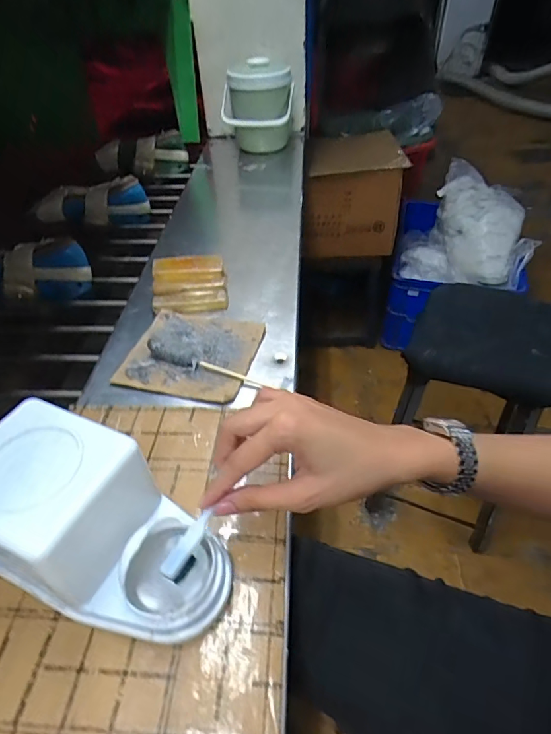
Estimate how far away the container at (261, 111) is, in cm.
99.0
